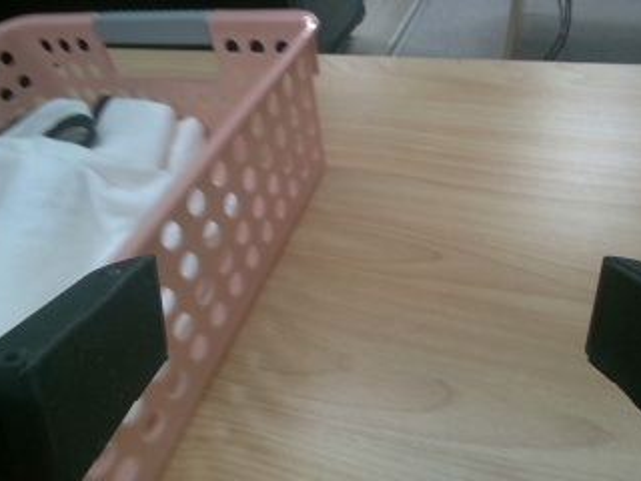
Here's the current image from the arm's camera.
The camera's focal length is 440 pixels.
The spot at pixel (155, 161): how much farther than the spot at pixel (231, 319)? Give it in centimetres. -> about 5.8 cm
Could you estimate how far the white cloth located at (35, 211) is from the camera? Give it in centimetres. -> about 20.8 cm
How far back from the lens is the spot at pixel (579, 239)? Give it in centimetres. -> about 19.2 cm
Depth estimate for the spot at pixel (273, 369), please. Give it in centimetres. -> about 17.8 cm
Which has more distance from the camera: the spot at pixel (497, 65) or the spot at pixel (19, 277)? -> the spot at pixel (497, 65)
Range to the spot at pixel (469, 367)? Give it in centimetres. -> about 16.4 cm
